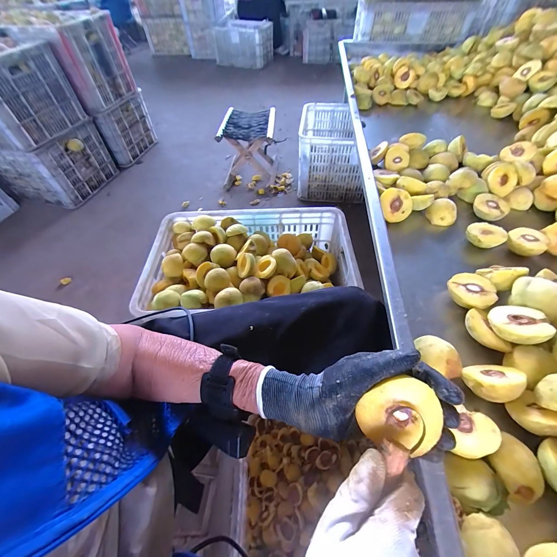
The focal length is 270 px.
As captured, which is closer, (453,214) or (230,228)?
(453,214)

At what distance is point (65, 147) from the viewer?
1077 millimetres

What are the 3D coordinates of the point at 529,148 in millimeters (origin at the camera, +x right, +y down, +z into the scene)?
(582, -302, 617)

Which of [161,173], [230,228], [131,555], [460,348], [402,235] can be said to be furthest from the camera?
[161,173]

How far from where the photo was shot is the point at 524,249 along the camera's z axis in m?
0.472

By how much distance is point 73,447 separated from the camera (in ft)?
0.613

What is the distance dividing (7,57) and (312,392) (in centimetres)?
136.5

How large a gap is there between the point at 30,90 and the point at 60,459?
128.5 centimetres

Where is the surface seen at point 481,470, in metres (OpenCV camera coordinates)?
(0.210, 0.198, 0.274)

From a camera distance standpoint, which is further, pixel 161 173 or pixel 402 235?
pixel 161 173

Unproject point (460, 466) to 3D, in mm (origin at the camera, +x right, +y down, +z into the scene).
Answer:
(192, 198, 279)

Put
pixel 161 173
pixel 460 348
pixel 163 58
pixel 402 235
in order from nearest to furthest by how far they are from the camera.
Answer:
pixel 460 348
pixel 402 235
pixel 161 173
pixel 163 58

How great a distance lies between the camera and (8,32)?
0.923 m

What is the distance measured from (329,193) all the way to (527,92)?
0.697 meters

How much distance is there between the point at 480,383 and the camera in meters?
0.326

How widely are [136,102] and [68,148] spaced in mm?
410

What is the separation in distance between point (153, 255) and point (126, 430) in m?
0.515

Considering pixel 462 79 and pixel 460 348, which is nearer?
pixel 460 348

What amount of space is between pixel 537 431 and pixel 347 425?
23.7 centimetres

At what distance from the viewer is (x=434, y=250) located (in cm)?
52.0

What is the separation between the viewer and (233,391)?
0.872ft

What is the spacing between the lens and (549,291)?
1.227 ft

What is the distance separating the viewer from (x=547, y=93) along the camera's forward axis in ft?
2.640
